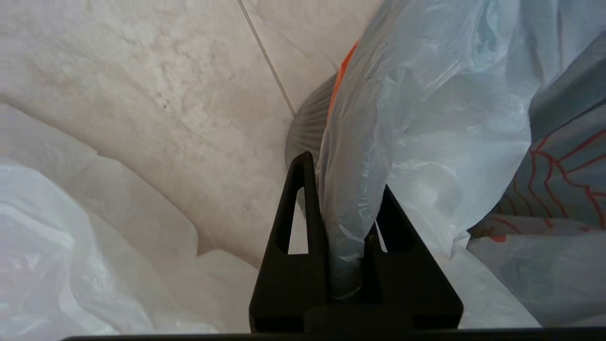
The surface at column 77, row 91 sits 35.7 centimeters from the camera.
In the depth comparison of the surface at column 96, row 85 and the surface at column 222, row 308, the closer one is the surface at column 222, row 308.
Along the camera's viewing axis, the surface at column 66, row 87 is 35.5 centimeters out.
The z-distance from the camera to the surface at column 303, row 94 is 39.2 centimeters.
